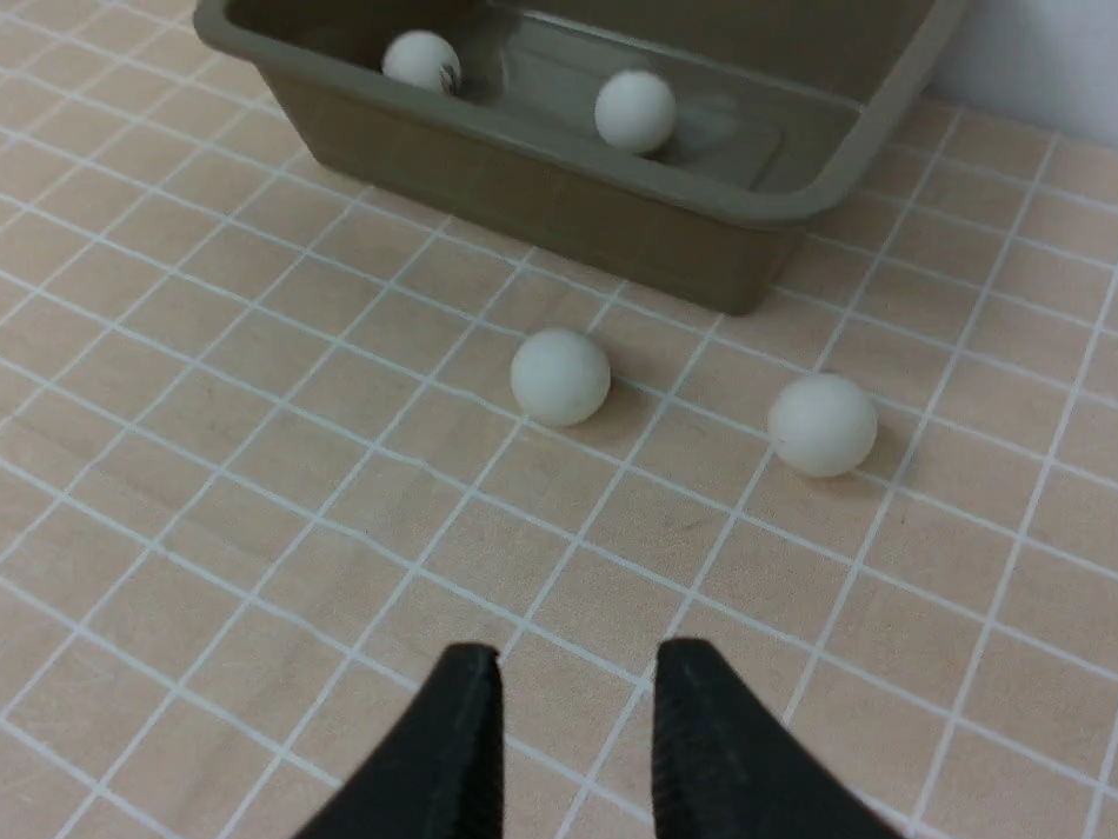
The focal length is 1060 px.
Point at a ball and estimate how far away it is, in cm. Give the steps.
Pixel: (563, 374)
Endpoints: (511, 377), (610, 377)
Apparent span = 610 − 511 = 99 px
Physical span ≈ 3.9 cm
Distance from the camera = focal length × physical span / apparent span = 1060 × 3.9 / 99 = 41.8 cm
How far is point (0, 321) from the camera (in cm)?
49.4
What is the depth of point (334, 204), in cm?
53.4
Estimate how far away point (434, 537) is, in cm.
41.4
